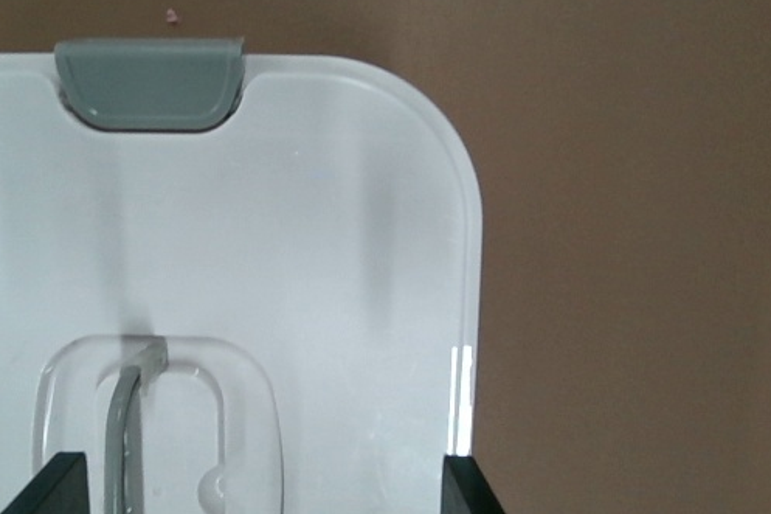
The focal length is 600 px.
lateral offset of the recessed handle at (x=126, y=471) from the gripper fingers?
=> Close to 5.7 centimetres to the left.
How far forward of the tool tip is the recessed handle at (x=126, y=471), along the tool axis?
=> Approx. 6.4 centimetres.
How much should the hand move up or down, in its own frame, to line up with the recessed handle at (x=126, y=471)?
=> Move the gripper 2.5 centimetres down.
